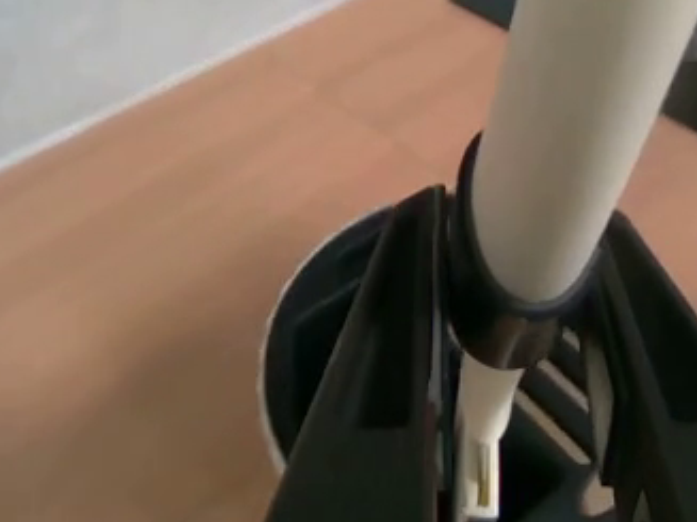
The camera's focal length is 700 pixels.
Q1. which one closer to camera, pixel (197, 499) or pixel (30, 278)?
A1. Pixel (197, 499), I think.

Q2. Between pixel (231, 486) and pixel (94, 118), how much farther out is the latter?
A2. Looks like 8.0 inches.

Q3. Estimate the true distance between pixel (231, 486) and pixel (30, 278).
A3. I get 8.0 inches.

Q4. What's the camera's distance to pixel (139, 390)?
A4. It's about 16.4 inches away.

